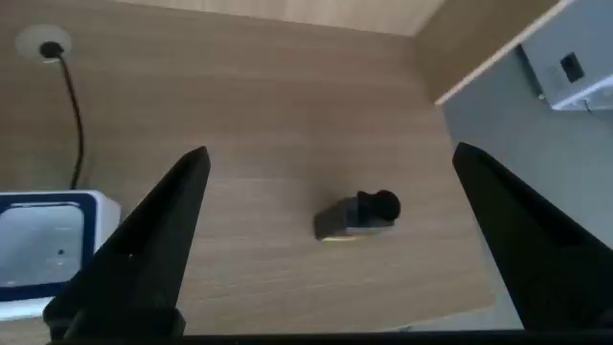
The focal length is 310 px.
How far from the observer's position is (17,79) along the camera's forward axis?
0.351 meters

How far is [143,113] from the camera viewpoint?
382 mm

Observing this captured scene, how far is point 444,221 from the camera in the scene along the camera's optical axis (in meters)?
0.483

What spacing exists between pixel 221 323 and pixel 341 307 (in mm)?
147

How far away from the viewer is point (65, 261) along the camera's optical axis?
28.1 cm

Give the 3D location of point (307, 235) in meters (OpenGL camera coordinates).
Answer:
(0.001, -0.086, -0.412)

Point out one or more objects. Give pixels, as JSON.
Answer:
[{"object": "scanner", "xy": [48, 235]}]

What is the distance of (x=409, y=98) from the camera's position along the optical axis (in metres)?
0.535

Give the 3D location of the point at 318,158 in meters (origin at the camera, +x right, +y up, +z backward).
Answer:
(0.016, 0.017, -0.452)

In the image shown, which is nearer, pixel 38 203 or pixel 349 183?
pixel 38 203

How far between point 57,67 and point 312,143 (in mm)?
328

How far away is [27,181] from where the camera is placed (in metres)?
0.334

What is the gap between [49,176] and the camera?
341mm

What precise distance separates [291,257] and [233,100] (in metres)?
0.223

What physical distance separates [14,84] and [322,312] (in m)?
0.443

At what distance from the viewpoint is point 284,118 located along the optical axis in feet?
1.467

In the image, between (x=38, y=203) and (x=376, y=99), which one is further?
(x=376, y=99)
